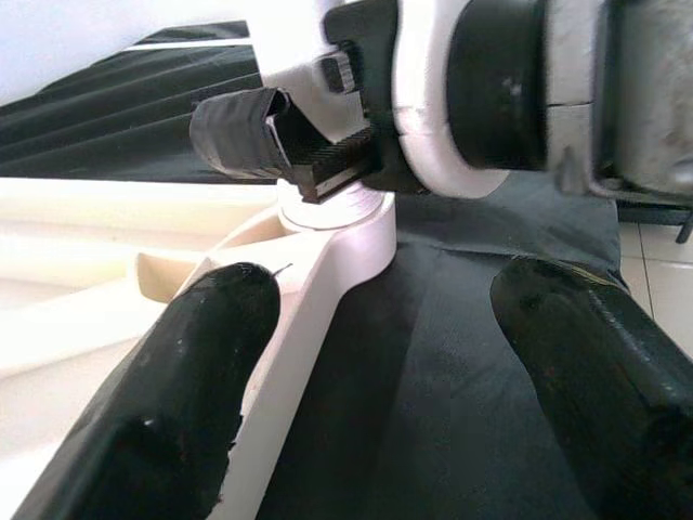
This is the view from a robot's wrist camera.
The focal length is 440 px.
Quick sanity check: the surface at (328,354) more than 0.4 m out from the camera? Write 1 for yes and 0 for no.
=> 0
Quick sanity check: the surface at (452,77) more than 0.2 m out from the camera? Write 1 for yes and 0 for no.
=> 0
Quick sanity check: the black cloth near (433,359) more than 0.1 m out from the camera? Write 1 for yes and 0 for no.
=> 1
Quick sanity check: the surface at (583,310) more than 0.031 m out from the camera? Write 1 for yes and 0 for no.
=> 1
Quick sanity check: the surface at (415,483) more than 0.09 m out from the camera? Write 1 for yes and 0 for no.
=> 1
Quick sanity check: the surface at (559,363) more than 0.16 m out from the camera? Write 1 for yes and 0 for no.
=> 0
